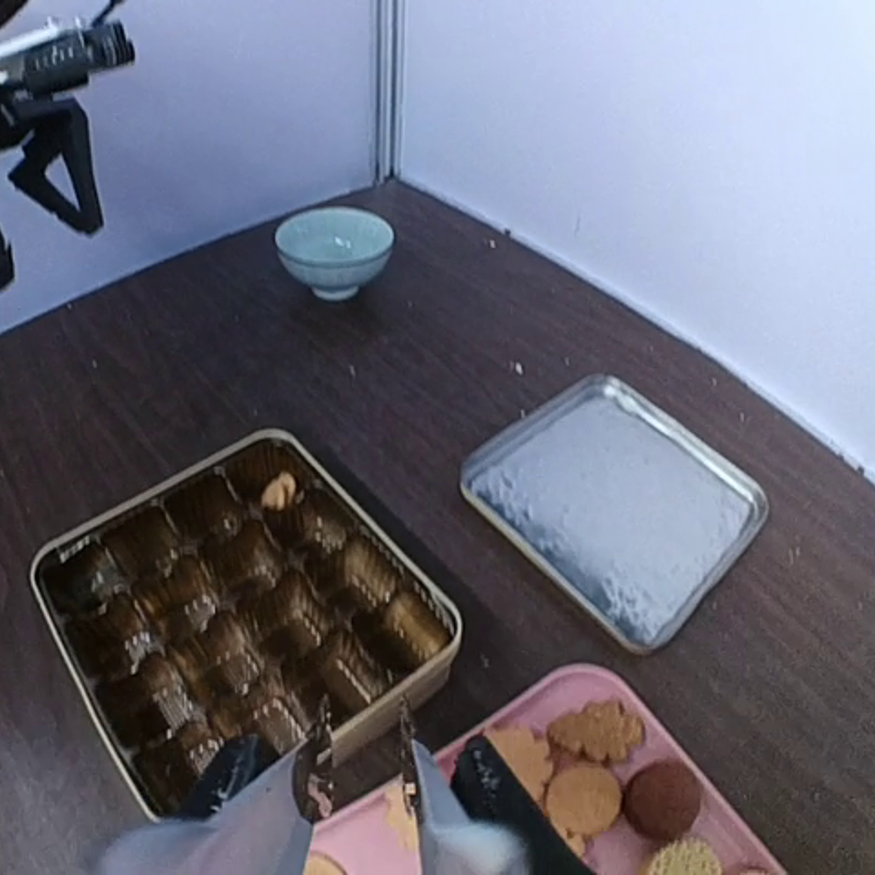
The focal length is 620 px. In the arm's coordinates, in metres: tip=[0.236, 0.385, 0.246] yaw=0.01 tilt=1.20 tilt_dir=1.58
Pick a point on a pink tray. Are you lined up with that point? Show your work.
Pink tray: at (358, 837)
Where the gripper would land, going straight down: (359, 873)
Error right in the image ≈ -0.001 m
Error up in the image ≈ 0.018 m
Image right, in the arm's axes = (cos(yaw), sin(yaw)) = (cos(0.01), sin(0.01)) = (1.000, 0.010)
Image up, in the arm's axes = (-sin(yaw), cos(yaw)) = (-0.010, 1.000)
Move = error right × image right + error up × image up = -0.001 × (1.000, 0.010) + 0.018 × (-0.010, 1.000) = (-0.001, 0.018) m
New position = tip + move = (0.236, 0.385) + (-0.001, 0.018) = (0.235, 0.403) m
Distance to move = √((-0.001)² + 0.018²) = 0.018 m
Lined up (within 0.02 m)? 0.018 < 0.02, so yes
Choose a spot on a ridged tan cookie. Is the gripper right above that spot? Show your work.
Ridged tan cookie: at (600, 733)
Where the gripper would land, going straight down: (359, 873)
Error right in the image ≈ 0.132 m
Error up in the image ≈ 0.065 m
Image right, in the arm's axes = (cos(yaw), sin(yaw)) = (cos(0.01), sin(0.01)) = (1.000, 0.010)
Image up, in the arm's axes = (-sin(yaw), cos(yaw)) = (-0.010, 1.000)
Move = error right × image right + error up × image up = 0.132 × (1.000, 0.010) + 0.065 × (-0.010, 1.000) = (0.131, 0.066) m
New position = tip + move = (0.236, 0.385) + (0.131, 0.066) = (0.367, 0.451) m
Distance to move = √(0.131² + 0.066²) = 0.147 m
Lined up (within 0.02 m)? 0.147 ≥ 0.02, so no
